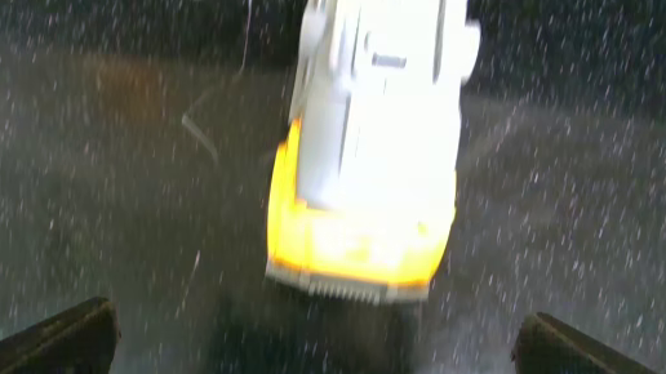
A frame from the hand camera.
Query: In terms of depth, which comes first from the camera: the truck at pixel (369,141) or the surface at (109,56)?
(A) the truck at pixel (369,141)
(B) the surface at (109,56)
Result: A
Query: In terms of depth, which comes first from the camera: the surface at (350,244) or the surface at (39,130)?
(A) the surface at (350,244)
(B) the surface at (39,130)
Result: A
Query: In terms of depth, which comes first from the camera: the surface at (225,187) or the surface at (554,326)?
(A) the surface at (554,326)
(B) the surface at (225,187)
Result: A
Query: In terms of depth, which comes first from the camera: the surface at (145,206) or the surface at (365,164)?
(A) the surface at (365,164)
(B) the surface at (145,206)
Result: A
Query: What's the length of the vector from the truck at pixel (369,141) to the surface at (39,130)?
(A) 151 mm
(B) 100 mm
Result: A
